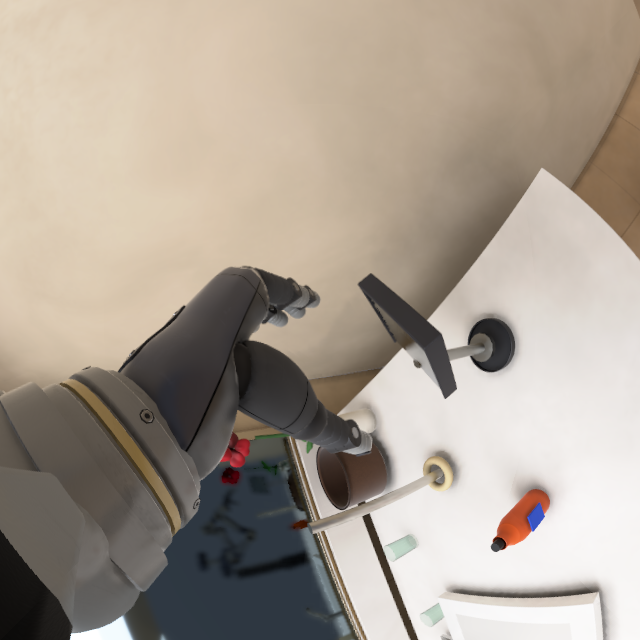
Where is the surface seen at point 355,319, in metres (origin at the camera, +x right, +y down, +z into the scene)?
(0.138, -0.002, 1.062)

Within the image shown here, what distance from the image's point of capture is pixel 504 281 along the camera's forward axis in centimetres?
45.3

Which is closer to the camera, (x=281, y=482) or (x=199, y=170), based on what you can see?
(x=199, y=170)

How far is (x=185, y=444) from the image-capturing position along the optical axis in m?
0.06

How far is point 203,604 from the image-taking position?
1.807ft

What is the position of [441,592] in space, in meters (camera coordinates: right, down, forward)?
(0.392, 0.880, 0.508)

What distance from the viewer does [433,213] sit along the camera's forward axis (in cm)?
72.2

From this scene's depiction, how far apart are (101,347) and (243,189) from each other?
0.71 meters

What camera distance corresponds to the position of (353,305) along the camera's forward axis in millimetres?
980

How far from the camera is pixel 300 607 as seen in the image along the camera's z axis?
64.2cm

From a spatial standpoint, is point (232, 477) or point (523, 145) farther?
point (232, 477)

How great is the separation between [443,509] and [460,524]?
0.07m

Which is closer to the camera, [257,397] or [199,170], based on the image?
[257,397]

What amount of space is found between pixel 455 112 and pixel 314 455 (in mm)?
1217

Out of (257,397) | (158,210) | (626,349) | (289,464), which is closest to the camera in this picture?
(257,397)

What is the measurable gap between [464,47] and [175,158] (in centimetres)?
65.2

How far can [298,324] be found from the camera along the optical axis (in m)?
0.97

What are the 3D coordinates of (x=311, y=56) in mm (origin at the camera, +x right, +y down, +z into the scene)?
(-15, -459, 322)

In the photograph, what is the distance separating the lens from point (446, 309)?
60.0 centimetres

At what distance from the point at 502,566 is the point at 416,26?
3.908 feet

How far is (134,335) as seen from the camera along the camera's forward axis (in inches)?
29.05

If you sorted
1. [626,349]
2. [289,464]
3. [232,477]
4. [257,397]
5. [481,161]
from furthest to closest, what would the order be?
[289,464], [232,477], [481,161], [626,349], [257,397]
